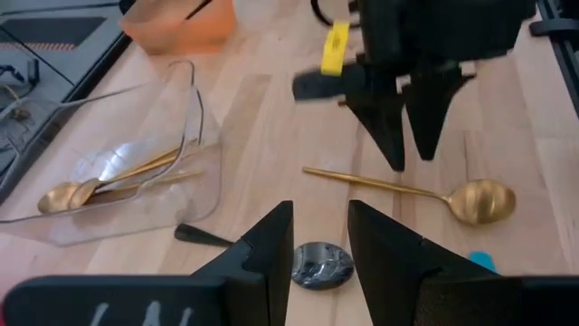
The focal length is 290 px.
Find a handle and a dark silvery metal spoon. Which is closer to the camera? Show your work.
Handle: pixel (355, 179), depth ≈ 32.3 cm
Dark silvery metal spoon: pixel (322, 270), depth ≈ 25.8 cm
Compare the depths: 25.8 < 32.3
Answer: dark silvery metal spoon
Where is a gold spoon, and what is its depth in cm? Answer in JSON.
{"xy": [481, 203], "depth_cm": 26.3}
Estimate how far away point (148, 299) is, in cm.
3.4
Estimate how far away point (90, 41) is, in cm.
247.0
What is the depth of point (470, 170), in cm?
30.5
